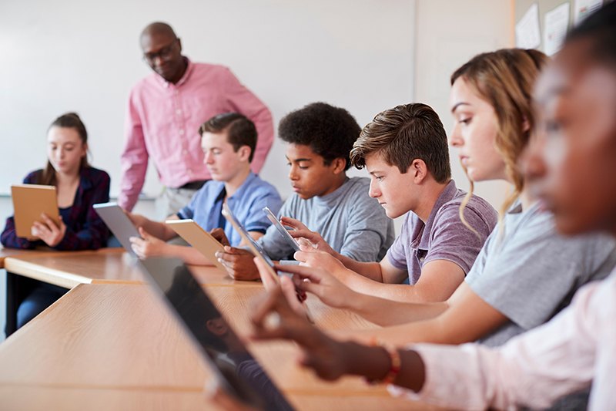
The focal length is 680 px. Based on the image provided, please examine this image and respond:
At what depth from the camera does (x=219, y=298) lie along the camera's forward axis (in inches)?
66.4

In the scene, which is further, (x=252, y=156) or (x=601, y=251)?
(x=252, y=156)

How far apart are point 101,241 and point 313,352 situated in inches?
96.8

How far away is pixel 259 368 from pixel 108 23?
361cm

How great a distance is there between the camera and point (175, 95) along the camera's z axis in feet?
11.8

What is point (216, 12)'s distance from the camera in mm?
3986

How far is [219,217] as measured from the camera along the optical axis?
2.88 meters

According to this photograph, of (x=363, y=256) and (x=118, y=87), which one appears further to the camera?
(x=118, y=87)

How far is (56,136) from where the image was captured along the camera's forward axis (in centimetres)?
311

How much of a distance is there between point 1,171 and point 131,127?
0.95m

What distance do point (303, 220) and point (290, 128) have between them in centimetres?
35

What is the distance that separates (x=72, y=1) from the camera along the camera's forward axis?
4.05m

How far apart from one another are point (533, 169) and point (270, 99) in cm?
342

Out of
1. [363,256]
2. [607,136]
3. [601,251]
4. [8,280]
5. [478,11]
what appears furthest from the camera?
[478,11]

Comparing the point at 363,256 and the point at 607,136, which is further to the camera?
the point at 363,256

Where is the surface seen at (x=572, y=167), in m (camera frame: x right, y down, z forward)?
(0.24, -0.03, 0.61)

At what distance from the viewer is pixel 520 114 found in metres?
1.07

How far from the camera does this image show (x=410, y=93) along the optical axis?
156 inches

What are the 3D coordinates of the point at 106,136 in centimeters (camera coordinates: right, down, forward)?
(-121, -42, 407)

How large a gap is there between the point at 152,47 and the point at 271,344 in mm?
2588

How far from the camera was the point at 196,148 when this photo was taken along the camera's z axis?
358cm

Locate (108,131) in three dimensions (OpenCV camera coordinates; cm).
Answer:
(-119, -44, 406)

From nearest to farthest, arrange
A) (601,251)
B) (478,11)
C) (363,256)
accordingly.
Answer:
(601,251) → (363,256) → (478,11)
